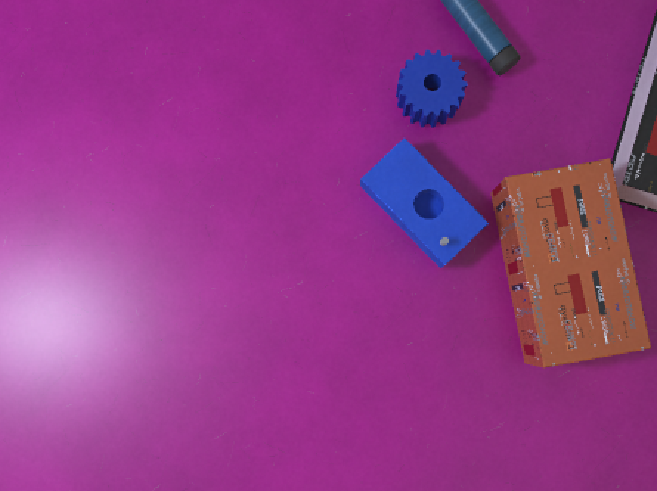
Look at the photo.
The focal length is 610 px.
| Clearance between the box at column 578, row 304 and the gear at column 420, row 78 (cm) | 5.4 |
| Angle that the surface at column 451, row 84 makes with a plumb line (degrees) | 90 |
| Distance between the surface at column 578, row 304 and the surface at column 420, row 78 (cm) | 16.6 |
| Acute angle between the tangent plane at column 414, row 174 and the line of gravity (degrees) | 90 |
